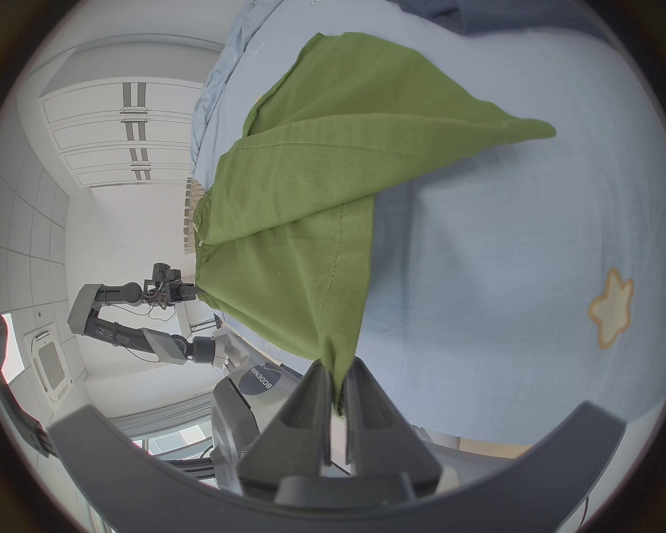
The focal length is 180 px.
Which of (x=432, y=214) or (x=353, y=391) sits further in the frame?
(x=432, y=214)

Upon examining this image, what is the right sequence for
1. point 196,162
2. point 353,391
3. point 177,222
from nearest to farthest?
point 353,391 < point 196,162 < point 177,222

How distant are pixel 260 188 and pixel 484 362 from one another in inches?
8.28

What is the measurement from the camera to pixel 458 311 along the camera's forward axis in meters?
0.085

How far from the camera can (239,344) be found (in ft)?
1.292

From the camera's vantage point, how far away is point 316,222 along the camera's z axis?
4.66 inches

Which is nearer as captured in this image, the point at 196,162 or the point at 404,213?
the point at 404,213

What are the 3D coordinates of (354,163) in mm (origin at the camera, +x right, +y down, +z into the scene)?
(12, -56, 89)

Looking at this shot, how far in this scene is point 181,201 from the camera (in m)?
2.018

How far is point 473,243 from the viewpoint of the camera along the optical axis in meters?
0.075

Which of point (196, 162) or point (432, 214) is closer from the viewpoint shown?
point (432, 214)

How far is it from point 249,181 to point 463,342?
22.0 cm

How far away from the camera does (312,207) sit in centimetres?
11.4

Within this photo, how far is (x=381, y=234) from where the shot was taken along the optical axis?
0.365 feet

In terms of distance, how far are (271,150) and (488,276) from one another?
178 millimetres

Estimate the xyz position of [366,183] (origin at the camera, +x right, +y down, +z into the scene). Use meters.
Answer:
(0.018, -0.044, 0.089)

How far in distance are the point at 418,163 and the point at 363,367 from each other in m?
0.099

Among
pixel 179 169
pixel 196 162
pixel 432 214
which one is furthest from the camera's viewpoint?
pixel 179 169

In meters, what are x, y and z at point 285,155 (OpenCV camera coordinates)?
(-0.036, -0.085, 0.122)

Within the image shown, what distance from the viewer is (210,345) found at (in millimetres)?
436

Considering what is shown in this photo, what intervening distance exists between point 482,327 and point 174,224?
131.59 inches

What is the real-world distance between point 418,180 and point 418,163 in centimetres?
1.9

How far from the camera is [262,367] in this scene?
278 mm
